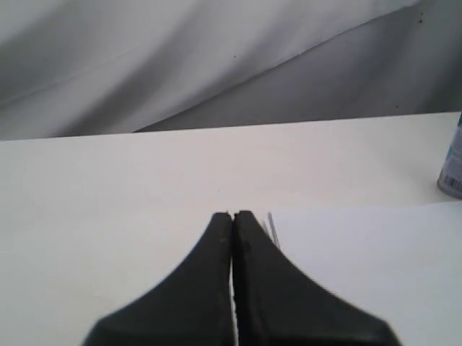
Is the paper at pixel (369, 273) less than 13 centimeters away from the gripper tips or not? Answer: No.
